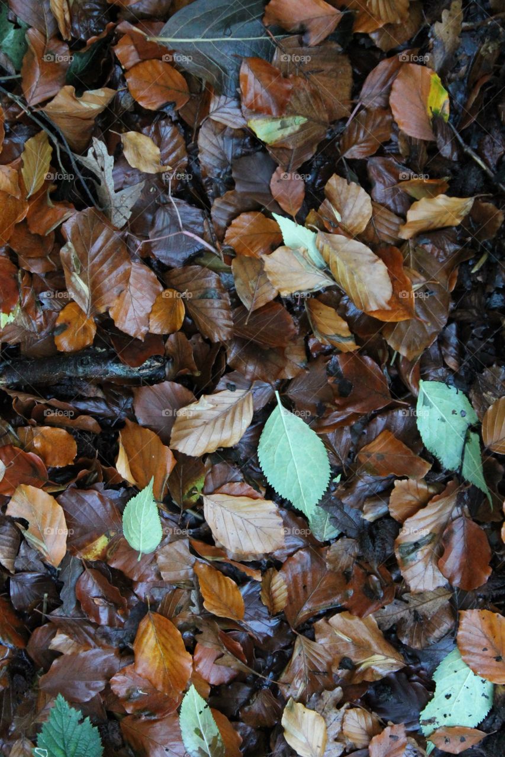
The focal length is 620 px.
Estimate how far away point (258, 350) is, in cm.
44.6
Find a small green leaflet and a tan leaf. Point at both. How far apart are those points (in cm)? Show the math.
Small green leaflet: pixel (294, 459), depth ≈ 44.1 cm
Tan leaf: pixel (425, 541), depth ≈ 46.1 cm
Gap across the image ≈ 11.8 cm
Depth gap = 46.1 - 44.1 = 2.0 cm
Straight-line distance = sqrt(gap across the image^2 + depth gap^2) = sqrt(11.8^2 + 2.0^2) = 12.0 cm
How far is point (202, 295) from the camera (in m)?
0.45
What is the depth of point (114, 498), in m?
0.46
